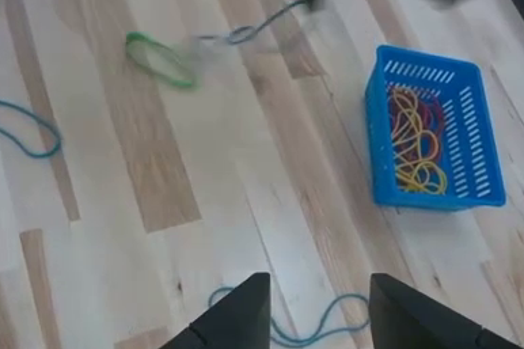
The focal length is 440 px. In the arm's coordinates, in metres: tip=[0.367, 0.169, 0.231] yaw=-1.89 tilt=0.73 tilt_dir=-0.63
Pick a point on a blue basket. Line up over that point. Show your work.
Blue basket: pixel (445, 76)
Where the gripper would land: (208, 340)
Error right in the image: about 0.221 m
Error up in the image: about 0.257 m
Image right, in the arm's axes = (cos(yaw), sin(yaw)) = (cos(-1.89), sin(-1.89)) = (-0.314, -0.949)
Image up, in the arm's axes = (-sin(yaw), cos(yaw)) = (0.949, -0.314)
Move = error right * image right + error up * image up = 0.221 * (-0.314, -0.949) + 0.257 * (0.949, -0.314) = (0.174, -0.290) m
Target = tip + move = (0.367, 0.169) + (0.174, -0.290) = (0.541, -0.121) m
Length of the move = sqrt(0.174^2 + (-0.290)^2) = 0.338 m
Lined up before the move (within 0.02 m)? 0.338 >= 0.02, so no
